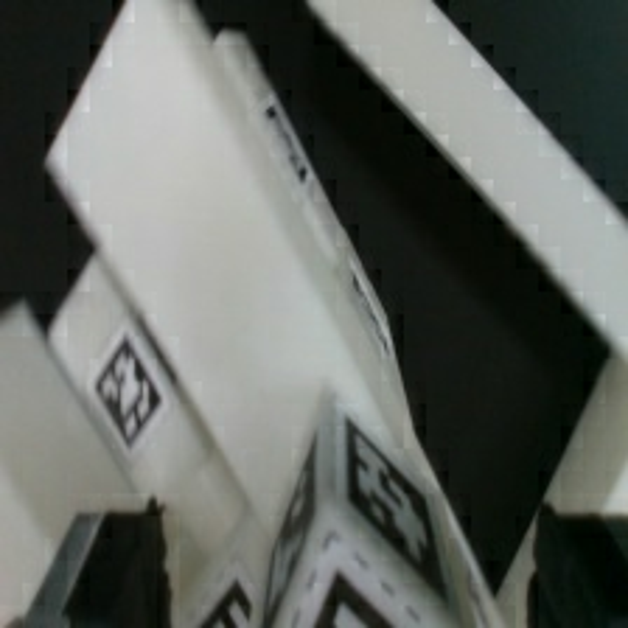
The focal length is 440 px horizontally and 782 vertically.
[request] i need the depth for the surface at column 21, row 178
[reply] Approximately 19.2 centimetres.
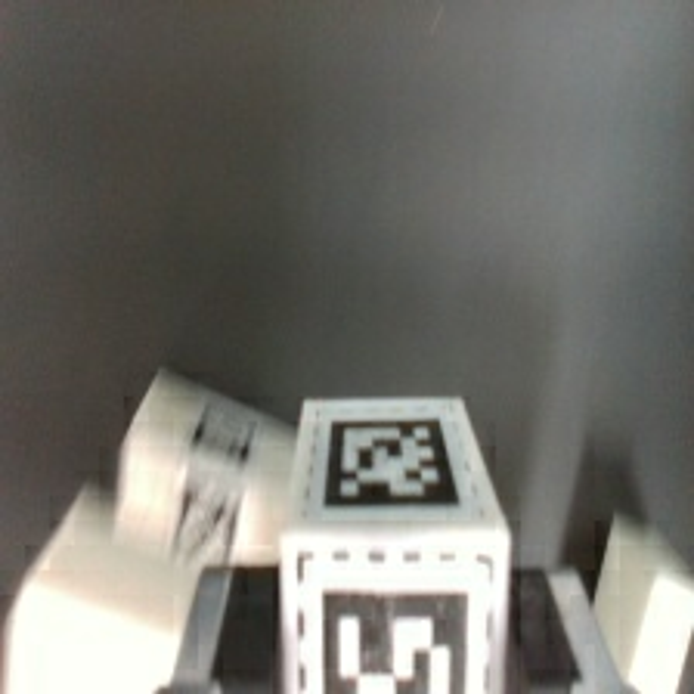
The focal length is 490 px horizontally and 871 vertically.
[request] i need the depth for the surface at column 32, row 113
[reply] Approximately 18.7 centimetres.
